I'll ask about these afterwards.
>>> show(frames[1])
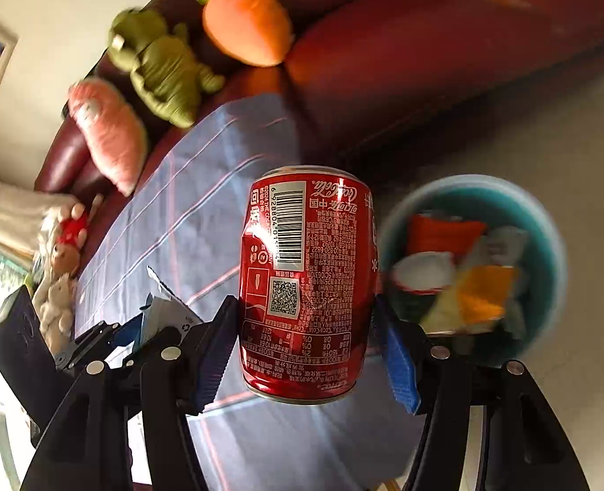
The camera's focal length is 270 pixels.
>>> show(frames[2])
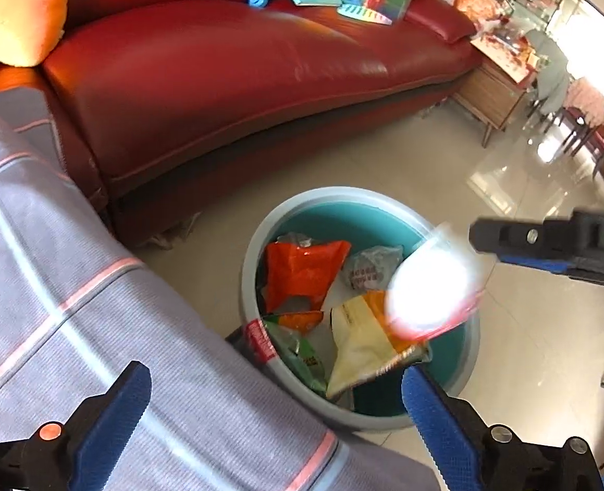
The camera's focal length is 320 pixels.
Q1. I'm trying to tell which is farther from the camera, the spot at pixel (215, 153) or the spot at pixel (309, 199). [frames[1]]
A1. It's the spot at pixel (215, 153).

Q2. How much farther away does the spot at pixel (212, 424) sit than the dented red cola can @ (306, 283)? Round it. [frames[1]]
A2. by 7 in

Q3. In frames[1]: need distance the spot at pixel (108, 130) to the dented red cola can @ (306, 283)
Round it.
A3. They're about 43 in apart.

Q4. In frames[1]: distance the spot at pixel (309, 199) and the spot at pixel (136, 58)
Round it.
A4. Estimated: 37 in.

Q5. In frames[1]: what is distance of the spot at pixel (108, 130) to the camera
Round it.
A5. Somewhere near 31 in.

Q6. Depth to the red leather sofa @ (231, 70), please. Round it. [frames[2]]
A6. Close to 18 in.

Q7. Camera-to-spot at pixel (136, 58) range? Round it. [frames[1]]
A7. The depth is 24 in.

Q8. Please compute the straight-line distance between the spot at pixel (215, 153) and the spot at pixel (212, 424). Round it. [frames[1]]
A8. Looks like 17 in.

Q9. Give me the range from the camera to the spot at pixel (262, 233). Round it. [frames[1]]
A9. Roughly 4 in.

